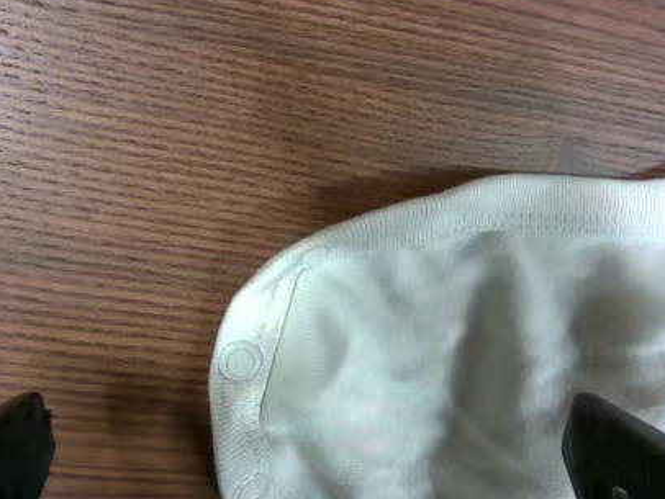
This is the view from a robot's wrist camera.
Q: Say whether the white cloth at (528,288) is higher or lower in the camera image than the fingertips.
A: In the camera image, the white cloth at (528,288) appears higher than the fingertips.
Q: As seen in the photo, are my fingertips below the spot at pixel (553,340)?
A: Yes.
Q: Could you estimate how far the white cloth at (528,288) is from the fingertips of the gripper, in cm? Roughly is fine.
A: 7 cm in a straight line.
